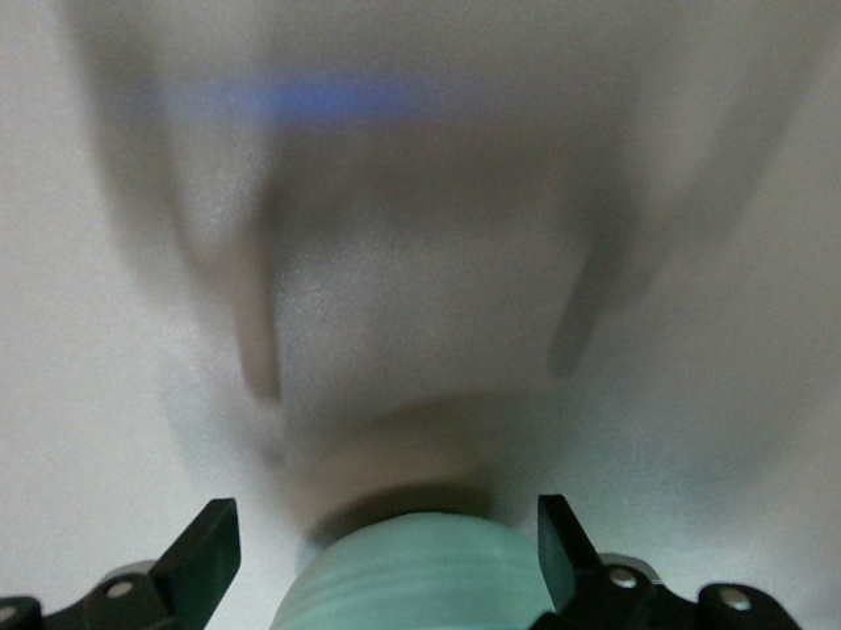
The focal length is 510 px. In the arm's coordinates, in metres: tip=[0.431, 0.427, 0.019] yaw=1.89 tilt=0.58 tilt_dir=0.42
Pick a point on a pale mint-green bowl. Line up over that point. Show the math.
Pale mint-green bowl: at (413, 571)
Going straight down, the gripper lands at: (388, 445)
Gap right in the image: about 0.007 m
Gap up in the image: about -0.018 m
Image right, in the arm's axes = (cos(yaw), sin(yaw)) = (cos(1.89), sin(1.89)) = (-0.314, 0.949)
Image up, in the arm's axes = (-sin(yaw), cos(yaw)) = (-0.949, -0.314)
Move = gap right * image right + gap up * image up = 0.007 * (-0.314, 0.949) + (-0.018) * (-0.949, -0.314) = (0.015, 0.012) m
New position = tip + move = (0.431, 0.427) + (0.015, 0.012) = (0.446, 0.439) m
Length of the move = sqrt(0.015^2 + 0.012^2) = 0.019 m
Lined up before moving (within 0.02 m)? 0.019 < 0.02, so yes
